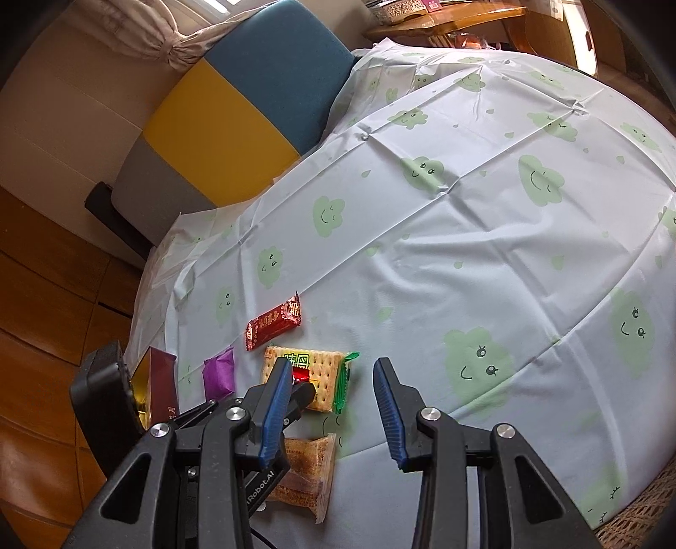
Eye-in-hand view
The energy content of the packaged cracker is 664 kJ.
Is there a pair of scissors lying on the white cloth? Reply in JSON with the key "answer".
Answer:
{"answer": "no"}
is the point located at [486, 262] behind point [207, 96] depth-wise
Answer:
no
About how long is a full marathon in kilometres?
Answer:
About 42 kilometres
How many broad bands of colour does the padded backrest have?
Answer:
The backrest has three broad bands of colour.
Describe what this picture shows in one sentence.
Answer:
A black robot gripper reaches over a few packaged snacks on a white cloth printed with green smiling shapes, with a padded multicoloured backrest behind.
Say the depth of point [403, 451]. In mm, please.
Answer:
about 62 mm
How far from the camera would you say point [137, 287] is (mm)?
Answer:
about 1267 mm
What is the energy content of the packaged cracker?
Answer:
664 kJ
